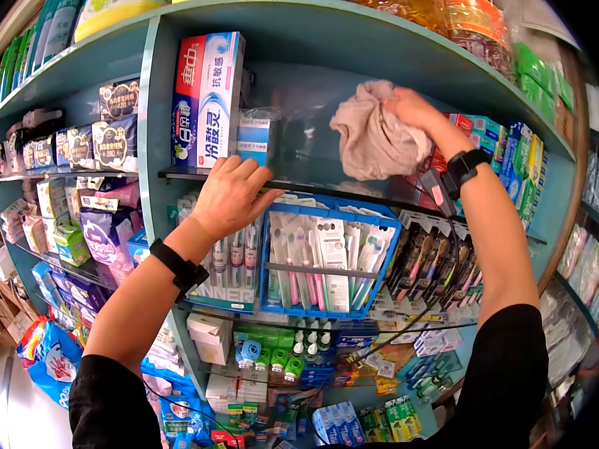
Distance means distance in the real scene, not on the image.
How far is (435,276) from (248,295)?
1.451 feet

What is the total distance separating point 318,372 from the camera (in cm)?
71.4

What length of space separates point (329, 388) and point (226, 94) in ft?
3.385

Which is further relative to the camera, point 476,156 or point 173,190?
point 173,190

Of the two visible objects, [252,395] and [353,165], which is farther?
[252,395]

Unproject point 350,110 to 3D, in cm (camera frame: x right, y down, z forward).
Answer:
(8.7, -18.7, 34.0)

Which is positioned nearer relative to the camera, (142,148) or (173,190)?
(142,148)

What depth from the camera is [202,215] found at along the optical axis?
0.924 feet

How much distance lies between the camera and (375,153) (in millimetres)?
384

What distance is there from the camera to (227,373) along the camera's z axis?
63.4cm

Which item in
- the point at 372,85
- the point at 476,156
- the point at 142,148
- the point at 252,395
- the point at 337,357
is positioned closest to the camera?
the point at 476,156

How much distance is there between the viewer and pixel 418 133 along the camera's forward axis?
0.264m

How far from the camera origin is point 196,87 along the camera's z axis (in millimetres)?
281

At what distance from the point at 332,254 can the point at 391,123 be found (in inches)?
9.75

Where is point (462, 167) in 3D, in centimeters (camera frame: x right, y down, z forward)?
(19.6, -6.8, 21.8)

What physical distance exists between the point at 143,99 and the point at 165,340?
50.8cm

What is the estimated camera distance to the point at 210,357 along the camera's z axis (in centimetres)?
54.4

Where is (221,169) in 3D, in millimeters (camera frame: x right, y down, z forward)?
(-99, -72, 280)

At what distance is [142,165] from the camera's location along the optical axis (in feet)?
0.860

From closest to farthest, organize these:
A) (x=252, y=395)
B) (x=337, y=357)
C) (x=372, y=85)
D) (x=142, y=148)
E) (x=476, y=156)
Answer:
1. (x=476, y=156)
2. (x=142, y=148)
3. (x=372, y=85)
4. (x=252, y=395)
5. (x=337, y=357)

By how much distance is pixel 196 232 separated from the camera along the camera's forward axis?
0.267 meters

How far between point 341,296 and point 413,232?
21.3 centimetres

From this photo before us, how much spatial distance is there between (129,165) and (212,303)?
1.024ft
